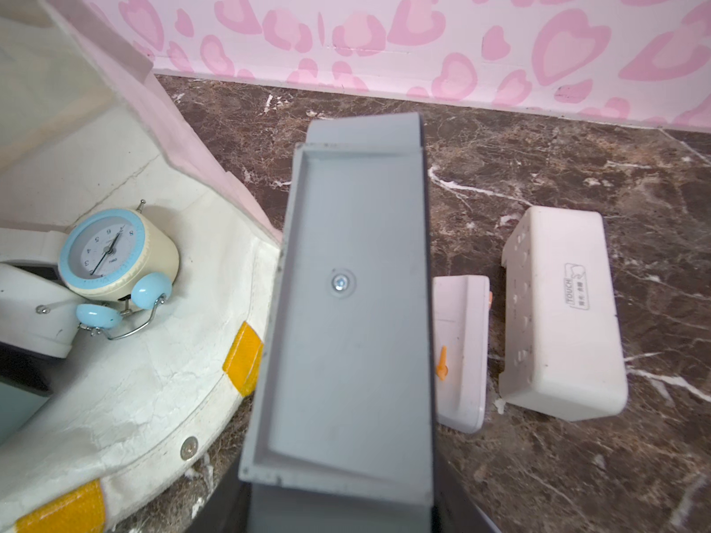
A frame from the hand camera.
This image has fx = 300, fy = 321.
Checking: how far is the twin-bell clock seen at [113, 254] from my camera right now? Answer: 251 millimeters
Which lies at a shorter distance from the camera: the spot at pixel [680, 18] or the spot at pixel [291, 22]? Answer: the spot at pixel [680, 18]
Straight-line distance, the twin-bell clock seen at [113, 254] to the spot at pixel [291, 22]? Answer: 373 millimeters
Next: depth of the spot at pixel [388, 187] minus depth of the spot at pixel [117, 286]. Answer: -143 millimeters
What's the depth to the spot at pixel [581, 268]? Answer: 216 millimeters
